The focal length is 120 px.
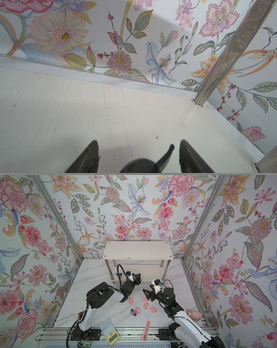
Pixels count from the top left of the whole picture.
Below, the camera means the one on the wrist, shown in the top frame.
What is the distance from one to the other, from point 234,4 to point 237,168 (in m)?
0.540

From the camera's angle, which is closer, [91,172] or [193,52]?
[91,172]

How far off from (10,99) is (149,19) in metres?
0.387

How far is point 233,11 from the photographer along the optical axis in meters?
0.469

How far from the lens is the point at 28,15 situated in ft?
0.959

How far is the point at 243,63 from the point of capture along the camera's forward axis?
0.515m

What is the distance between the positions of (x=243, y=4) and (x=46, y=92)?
70.1 cm

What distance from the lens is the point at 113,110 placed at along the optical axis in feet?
0.609

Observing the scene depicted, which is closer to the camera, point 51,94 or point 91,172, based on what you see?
point 91,172

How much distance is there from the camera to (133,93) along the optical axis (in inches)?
9.61

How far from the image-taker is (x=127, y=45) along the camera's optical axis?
1.380 ft

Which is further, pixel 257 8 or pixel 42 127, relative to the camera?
pixel 257 8

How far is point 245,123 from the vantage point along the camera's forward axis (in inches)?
19.38

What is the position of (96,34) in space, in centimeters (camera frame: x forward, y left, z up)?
(36.8, 12.9, 15.1)

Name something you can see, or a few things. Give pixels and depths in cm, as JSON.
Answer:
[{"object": "shelf", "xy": [62, 113], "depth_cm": 14.9}]

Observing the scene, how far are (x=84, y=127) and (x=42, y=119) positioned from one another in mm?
43

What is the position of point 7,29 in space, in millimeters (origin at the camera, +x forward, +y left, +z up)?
(293, 323, 131)

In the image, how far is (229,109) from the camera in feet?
1.792
